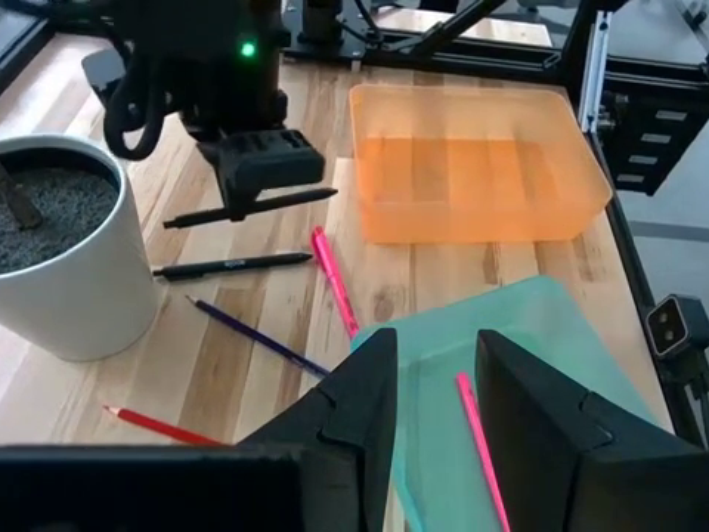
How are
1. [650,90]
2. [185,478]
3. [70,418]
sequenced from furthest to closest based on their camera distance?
[650,90], [70,418], [185,478]

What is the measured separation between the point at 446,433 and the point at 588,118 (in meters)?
0.478

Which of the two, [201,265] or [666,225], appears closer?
[201,265]

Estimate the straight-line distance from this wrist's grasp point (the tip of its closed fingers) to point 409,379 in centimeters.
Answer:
30.7

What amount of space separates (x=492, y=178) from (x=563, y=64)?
0.251 meters

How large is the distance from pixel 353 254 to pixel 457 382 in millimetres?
163

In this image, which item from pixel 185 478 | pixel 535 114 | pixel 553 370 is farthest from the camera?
pixel 535 114

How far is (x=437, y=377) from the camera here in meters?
0.405

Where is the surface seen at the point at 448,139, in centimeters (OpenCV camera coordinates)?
(12.0, -16.0, 59.7)

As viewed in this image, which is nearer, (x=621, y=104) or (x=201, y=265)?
(x=201, y=265)

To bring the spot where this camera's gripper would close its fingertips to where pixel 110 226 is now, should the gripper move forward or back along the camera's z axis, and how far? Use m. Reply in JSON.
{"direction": "forward", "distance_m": 0.214}

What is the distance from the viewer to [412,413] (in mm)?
385

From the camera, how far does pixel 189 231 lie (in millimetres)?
497

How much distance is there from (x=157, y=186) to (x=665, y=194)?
2.012m

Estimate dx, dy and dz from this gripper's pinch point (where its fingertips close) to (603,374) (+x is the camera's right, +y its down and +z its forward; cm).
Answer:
(17.6, 6.6, 25.2)

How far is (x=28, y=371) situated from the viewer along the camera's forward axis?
1.326 feet

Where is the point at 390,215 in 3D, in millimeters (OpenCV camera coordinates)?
(36, -48, 456)

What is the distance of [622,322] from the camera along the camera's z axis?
1.449ft

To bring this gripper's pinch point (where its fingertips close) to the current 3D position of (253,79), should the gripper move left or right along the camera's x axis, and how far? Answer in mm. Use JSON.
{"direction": "left", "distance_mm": 76}

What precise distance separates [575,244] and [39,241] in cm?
47.7

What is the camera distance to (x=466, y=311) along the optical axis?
38.7 cm

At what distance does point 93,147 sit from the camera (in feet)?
1.191

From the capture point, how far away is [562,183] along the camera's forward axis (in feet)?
1.771

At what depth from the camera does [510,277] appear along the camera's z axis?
1.546ft

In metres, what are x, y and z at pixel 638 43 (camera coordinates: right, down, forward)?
(1.695, -1.328, 2.688)

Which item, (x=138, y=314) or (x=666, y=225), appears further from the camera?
(x=666, y=225)

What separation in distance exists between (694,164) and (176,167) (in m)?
2.251
